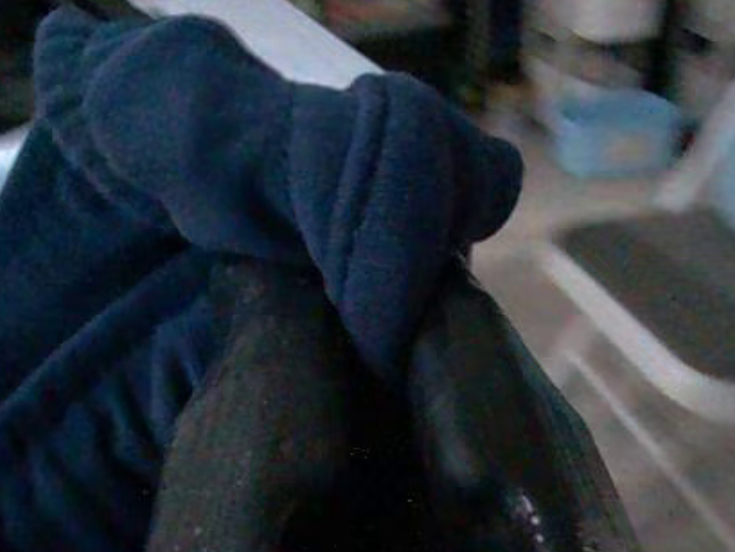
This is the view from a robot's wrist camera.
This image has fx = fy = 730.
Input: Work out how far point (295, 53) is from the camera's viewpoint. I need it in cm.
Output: Roughly 65.6 cm
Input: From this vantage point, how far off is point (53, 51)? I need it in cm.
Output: Roughly 10.9 cm
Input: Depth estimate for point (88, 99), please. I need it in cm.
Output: Roughly 8.7 cm
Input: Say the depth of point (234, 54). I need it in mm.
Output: Roughly 85 mm
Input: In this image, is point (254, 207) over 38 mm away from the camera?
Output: Yes
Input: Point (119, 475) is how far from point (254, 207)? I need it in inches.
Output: Roughly 1.7 in
